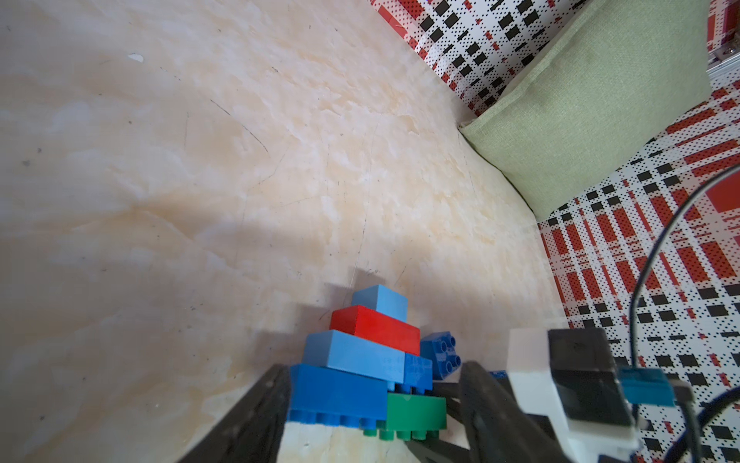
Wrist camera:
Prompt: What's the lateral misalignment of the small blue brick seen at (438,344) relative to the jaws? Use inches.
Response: Maybe 2.3 inches right.

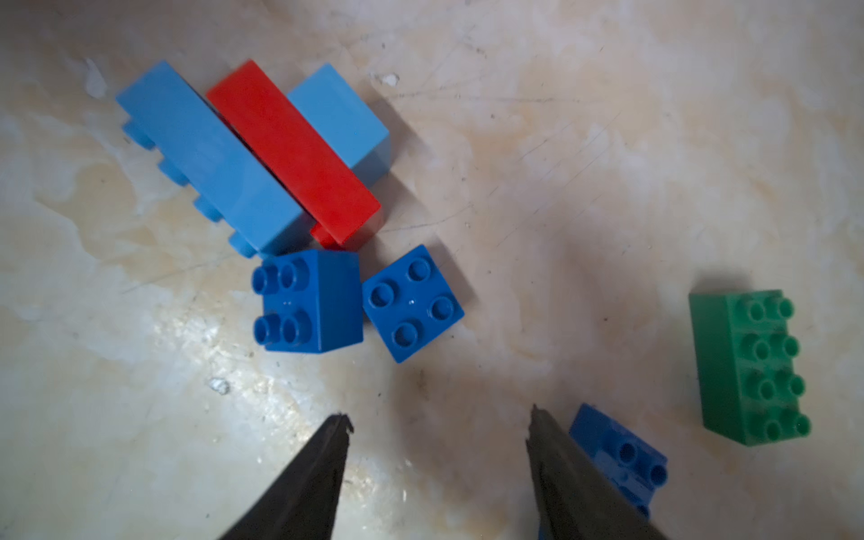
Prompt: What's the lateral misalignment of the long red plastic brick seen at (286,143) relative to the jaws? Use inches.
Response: Maybe 2.0 inches left.

